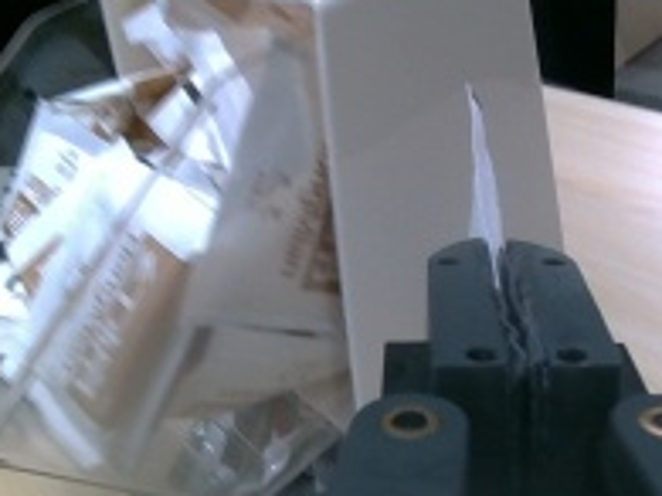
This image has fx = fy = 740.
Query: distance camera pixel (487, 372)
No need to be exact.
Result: Approximately 3 inches
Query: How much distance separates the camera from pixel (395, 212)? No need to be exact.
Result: Approximately 8 inches
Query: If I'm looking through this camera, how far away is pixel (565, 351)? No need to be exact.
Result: Approximately 3 inches
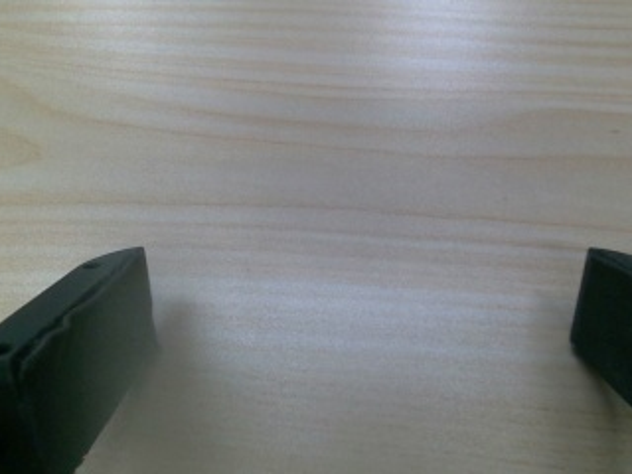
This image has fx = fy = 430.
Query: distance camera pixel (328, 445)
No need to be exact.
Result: Approximately 4 inches
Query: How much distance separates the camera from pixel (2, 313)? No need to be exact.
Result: Approximately 4 inches
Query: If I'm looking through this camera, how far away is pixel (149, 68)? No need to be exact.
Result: Approximately 5 inches
